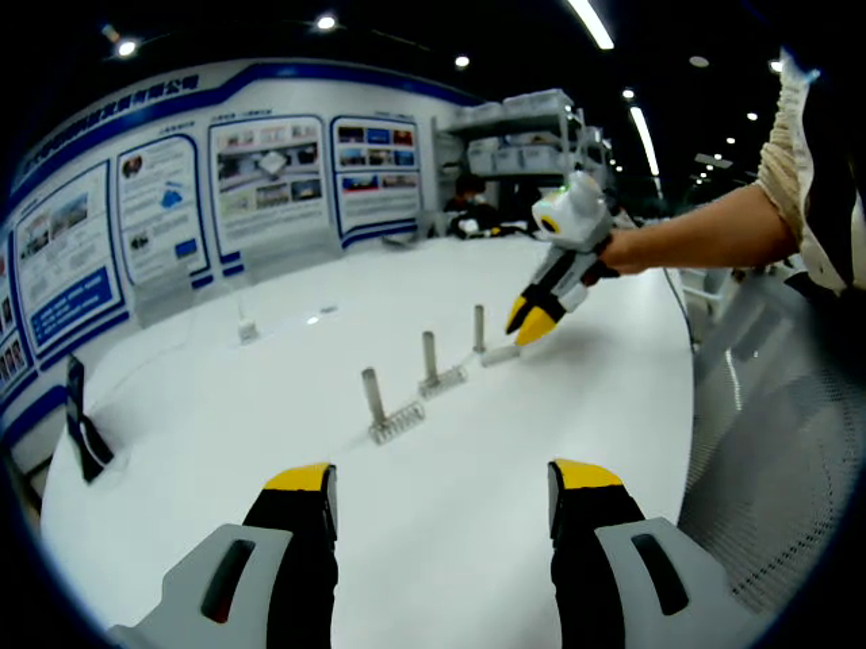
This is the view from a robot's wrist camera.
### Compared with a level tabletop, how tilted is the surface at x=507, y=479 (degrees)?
0 degrees.

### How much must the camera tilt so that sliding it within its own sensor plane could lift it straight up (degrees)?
24 degrees.

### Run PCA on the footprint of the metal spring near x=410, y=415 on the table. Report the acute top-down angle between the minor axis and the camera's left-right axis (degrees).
51 degrees.

